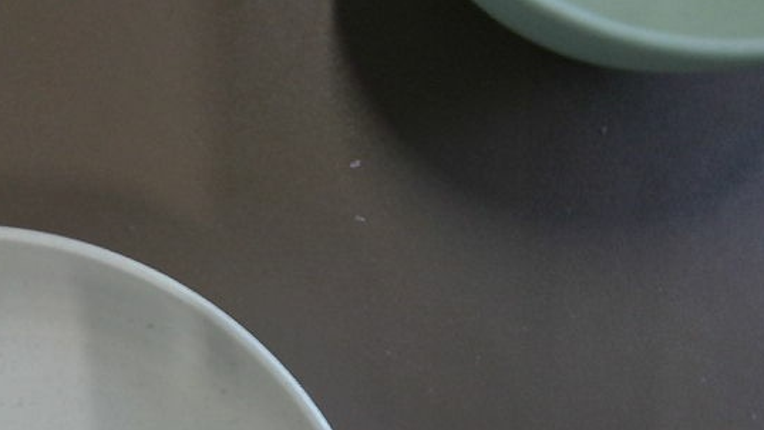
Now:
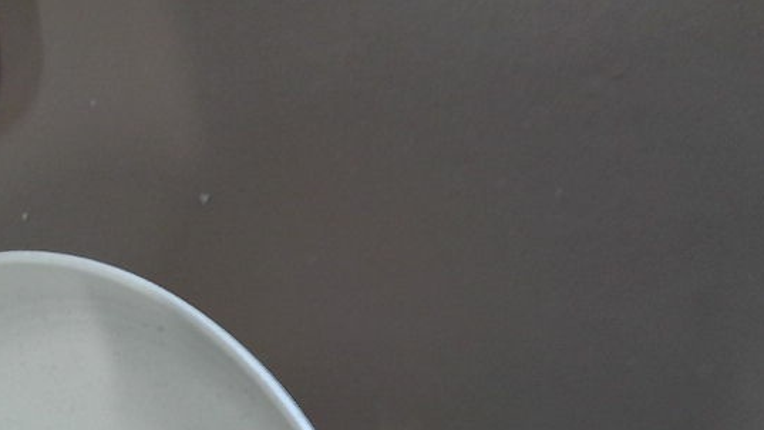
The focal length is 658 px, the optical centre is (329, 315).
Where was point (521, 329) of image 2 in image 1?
out of view
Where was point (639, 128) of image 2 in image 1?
out of view
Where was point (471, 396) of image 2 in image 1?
out of view
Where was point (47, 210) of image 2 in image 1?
out of view
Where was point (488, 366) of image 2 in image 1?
out of view
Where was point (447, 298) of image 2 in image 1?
out of view
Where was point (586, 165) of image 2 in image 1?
out of view
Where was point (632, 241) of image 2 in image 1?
out of view
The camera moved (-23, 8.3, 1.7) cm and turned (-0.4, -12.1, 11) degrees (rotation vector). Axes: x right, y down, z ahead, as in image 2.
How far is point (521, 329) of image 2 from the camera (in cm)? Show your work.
Match in image 1: out of view, so can't triangulate
Estimated depth ~ 21.7 cm
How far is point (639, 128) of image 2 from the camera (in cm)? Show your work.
Match in image 1: out of view, so can't triangulate
Estimated depth ~ 20.3 cm
